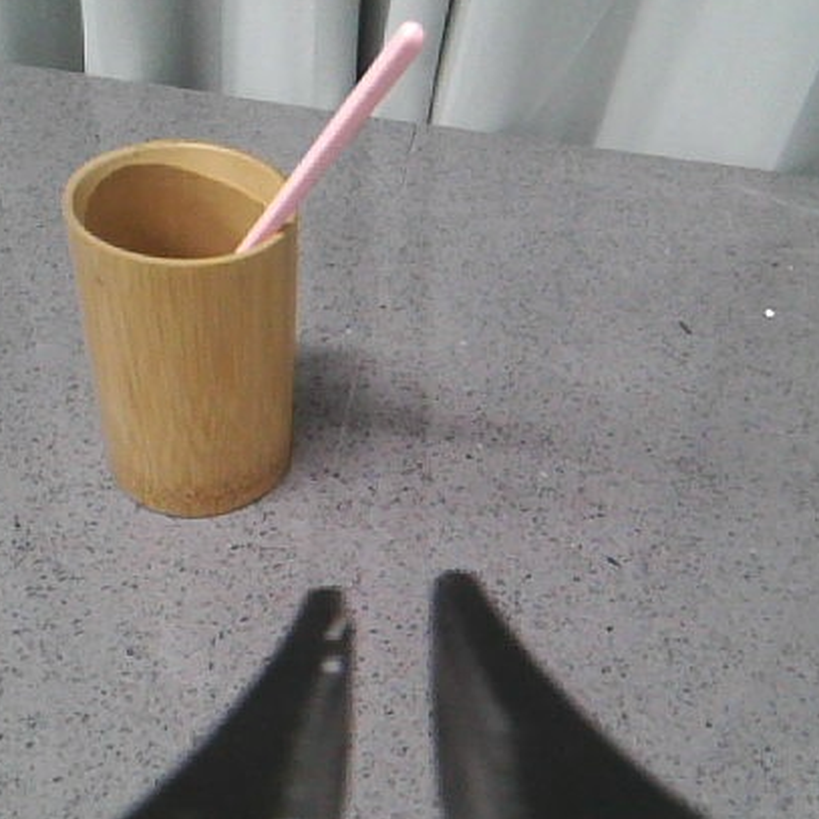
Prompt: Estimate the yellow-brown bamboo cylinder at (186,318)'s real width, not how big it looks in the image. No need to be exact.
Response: 0.08 m.

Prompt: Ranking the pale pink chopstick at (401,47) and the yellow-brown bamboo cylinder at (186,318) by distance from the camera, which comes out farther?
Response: The yellow-brown bamboo cylinder.

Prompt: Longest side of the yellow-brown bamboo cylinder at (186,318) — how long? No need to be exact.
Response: 0.15 m.

